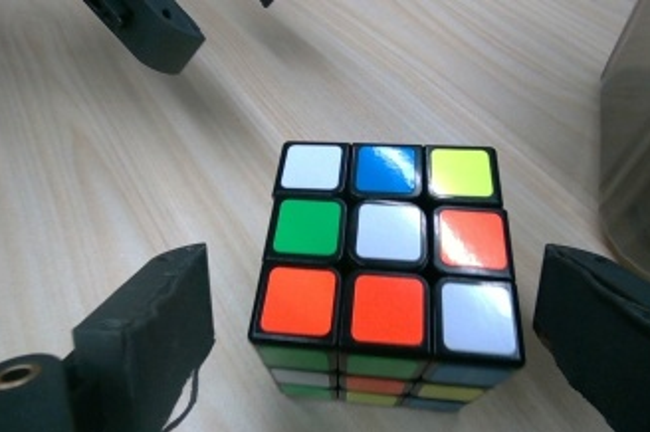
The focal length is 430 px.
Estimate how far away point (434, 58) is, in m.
0.217
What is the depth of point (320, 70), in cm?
21.5
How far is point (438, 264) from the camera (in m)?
0.081
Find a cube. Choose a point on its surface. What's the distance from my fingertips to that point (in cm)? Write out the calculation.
Where the fingertips would meet: pixel (368, 262), depth ≈ 11.2 cm
Cube: pixel (387, 268), depth ≈ 8.1 cm
Ahead = object depth - fingertip depth = 8.1 - 11.2 = -3.1 cm
Right of the fingertips ≈ 0.1 cm
Down from the fingertips ≈ -0.1 cm
Distance = sqrt(ahead^2 + right^2 + down^2) = sqrt((-3.1)^2 + 0.1^2 + (-0.1)^2) = 3.1 cm
